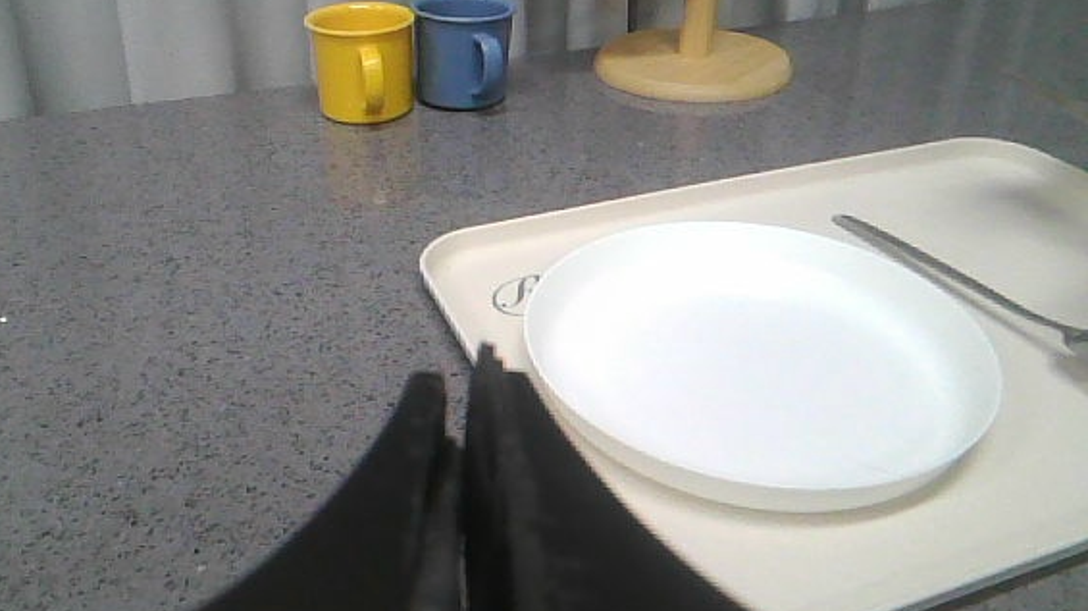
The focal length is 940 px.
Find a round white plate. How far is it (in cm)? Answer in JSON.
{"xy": [761, 367], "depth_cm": 39.4}
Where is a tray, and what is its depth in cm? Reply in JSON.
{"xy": [992, 207], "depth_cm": 52.5}
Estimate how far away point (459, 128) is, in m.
0.654
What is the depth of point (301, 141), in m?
0.638
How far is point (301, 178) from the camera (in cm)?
58.4
